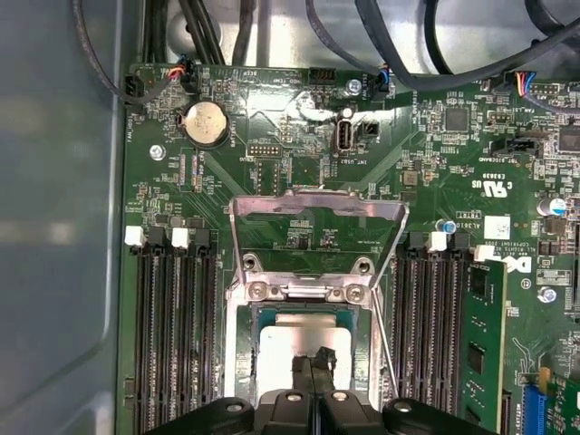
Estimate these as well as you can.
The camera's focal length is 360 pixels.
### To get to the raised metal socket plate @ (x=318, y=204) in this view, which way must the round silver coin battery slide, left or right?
right

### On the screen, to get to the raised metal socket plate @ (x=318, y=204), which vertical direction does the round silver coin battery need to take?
down

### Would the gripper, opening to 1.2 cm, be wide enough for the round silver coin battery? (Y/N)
N

